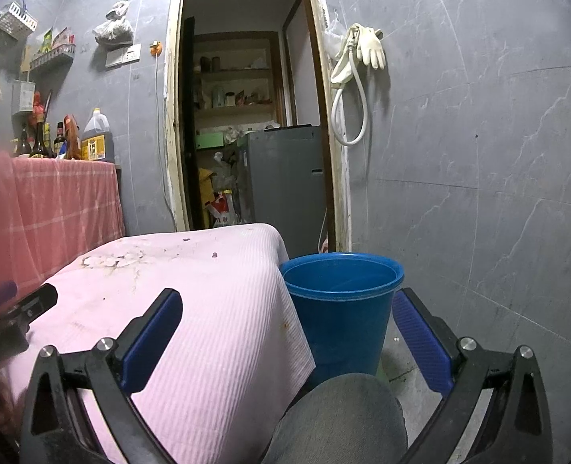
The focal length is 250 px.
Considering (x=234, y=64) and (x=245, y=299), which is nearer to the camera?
(x=245, y=299)

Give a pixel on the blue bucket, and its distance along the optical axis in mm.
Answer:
(343,310), 380 mm

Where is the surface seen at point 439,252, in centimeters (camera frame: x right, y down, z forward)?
(49.5, 7.0, 67.7)

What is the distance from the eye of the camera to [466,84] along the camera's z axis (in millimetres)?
434

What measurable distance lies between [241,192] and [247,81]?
120.7 centimetres

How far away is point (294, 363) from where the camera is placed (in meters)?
0.32

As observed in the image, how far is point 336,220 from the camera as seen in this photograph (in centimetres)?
111.7

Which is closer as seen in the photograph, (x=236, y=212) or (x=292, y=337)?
(x=292, y=337)

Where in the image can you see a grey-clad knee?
(337, 426)

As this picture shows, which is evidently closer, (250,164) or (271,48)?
(250,164)

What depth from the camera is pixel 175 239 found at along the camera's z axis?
523 millimetres

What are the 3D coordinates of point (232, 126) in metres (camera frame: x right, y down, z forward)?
(-0.483, -0.957, 2.063)

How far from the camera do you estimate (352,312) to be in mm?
381

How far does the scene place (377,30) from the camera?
67.7 cm

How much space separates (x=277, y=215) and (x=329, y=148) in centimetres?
50.1

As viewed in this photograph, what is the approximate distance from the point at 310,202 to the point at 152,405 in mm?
1358

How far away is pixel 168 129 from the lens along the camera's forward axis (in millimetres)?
824

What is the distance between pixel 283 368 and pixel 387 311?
23.5cm

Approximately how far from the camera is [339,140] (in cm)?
89.6
